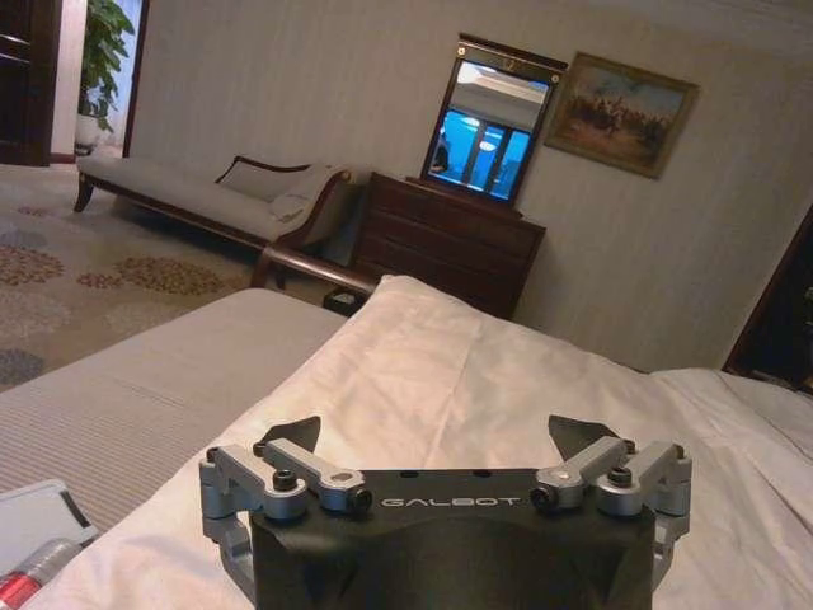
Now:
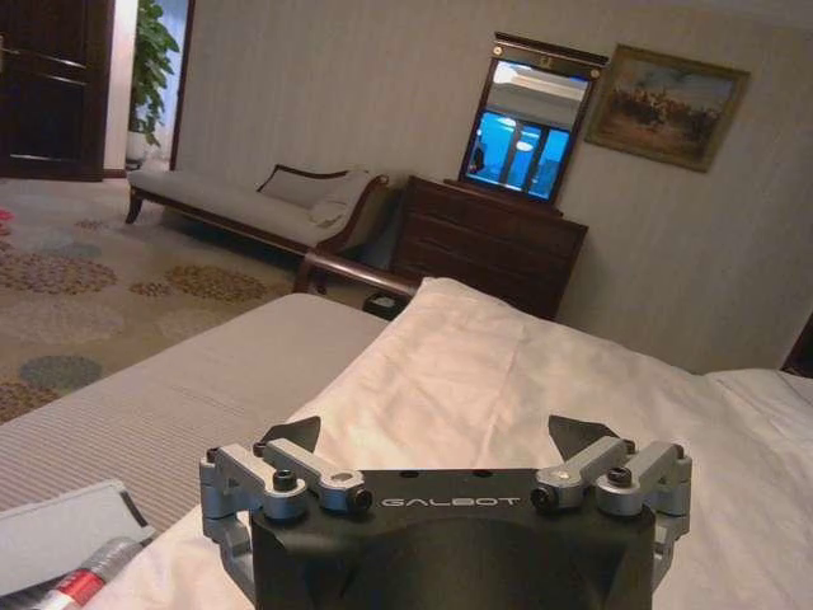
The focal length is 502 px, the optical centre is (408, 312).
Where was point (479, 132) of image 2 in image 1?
[442, 131]
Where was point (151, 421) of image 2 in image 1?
[97, 418]
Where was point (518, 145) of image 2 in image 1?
[481, 145]
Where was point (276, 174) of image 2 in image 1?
[236, 166]
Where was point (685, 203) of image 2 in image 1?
[637, 208]
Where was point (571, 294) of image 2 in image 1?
[528, 293]
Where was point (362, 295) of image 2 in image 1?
[322, 291]
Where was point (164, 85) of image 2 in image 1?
[118, 68]
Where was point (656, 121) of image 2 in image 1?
[612, 127]
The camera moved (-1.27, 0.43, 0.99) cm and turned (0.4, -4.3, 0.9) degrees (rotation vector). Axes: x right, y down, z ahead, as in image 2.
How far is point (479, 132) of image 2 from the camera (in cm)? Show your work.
In image 1: (442, 131)
Lens distortion: small
Without the rotation = (442, 131) rotated by (-0.4, 4.3, -0.9) degrees = (477, 133)
Parallax in x = 477 − 479 = -2 px, too small to triangulate
Depth by eye ≈ 346.7 cm
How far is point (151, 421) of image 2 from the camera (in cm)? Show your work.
In image 1: (97, 418)
Lens distortion: small
Without the rotation = (97, 418) rotated by (-0.4, 4.3, -0.9) degrees = (148, 422)
Parallax in x = 148 − 151 = -3 px, too small to triangulate
Depth by eye ≈ 94.7 cm
